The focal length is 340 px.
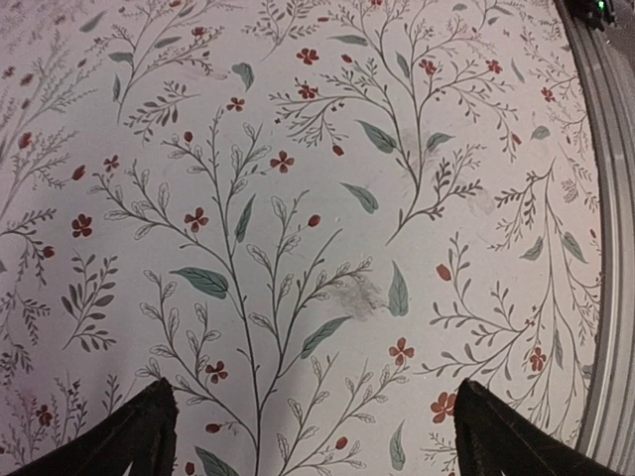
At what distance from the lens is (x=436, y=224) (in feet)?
0.663

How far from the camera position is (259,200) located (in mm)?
195

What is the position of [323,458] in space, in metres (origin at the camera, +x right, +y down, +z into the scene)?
(0.005, 0.125, 0.160)

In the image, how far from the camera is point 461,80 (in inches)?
9.39

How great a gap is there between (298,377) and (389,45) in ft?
0.820

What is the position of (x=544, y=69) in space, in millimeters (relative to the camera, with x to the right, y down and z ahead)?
(232, -165, 261)

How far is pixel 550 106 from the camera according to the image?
24.6 cm

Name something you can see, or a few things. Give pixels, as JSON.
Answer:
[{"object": "metal rail", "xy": [610, 198]}]

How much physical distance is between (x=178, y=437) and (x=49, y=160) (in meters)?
0.206

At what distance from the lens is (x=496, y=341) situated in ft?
0.610

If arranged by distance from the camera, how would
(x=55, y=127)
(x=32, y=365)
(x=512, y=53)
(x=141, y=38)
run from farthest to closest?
1. (x=512, y=53)
2. (x=141, y=38)
3. (x=55, y=127)
4. (x=32, y=365)

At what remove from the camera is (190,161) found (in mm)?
198

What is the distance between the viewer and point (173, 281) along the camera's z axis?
0.178 metres

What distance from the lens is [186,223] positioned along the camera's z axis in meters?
0.188

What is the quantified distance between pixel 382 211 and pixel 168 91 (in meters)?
0.169

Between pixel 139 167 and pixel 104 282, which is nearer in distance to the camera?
pixel 104 282

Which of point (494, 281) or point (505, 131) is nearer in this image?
point (494, 281)

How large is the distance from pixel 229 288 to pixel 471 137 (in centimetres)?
19.5
